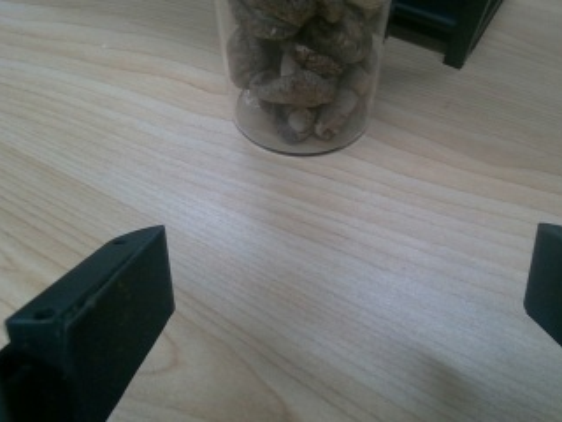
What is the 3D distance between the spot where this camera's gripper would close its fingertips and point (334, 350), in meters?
0.075

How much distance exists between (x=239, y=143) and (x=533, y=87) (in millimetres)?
223

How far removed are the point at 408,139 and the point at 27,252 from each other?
0.219 metres

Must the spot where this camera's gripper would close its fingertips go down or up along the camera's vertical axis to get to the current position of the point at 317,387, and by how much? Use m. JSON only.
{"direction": "down", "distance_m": 0.065}

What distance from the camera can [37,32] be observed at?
1.028 ft

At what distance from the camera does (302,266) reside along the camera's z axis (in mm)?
188

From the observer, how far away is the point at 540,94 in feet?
0.874

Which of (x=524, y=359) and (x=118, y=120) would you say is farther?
(x=118, y=120)

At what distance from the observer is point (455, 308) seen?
17.2 cm

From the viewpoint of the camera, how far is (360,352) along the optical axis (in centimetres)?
16.2

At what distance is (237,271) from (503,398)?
5.01 inches

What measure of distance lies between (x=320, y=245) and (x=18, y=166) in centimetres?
17.6

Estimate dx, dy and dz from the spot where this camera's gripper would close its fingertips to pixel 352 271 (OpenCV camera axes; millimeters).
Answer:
(17, 23, 74)

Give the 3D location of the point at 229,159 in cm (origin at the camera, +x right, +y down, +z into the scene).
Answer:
(-3.0, -3.1, 23.2)

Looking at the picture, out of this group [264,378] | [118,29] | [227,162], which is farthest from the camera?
[118,29]

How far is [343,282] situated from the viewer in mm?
182

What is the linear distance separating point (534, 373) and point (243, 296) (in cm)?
13.2

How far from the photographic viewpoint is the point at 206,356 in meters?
0.164

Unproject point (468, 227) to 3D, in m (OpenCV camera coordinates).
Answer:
(0.102, 0.009, 0.199)

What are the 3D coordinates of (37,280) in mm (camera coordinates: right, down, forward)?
(-111, 32, 183)

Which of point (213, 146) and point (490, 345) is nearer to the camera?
point (490, 345)

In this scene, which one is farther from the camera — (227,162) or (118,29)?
(118,29)

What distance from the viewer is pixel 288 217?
0.675ft

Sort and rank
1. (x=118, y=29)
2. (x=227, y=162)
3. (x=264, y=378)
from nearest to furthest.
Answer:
1. (x=264, y=378)
2. (x=227, y=162)
3. (x=118, y=29)

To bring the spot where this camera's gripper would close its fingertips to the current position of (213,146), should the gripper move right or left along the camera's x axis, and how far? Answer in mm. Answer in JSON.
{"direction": "left", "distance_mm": 59}

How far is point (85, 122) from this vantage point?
0.249 meters
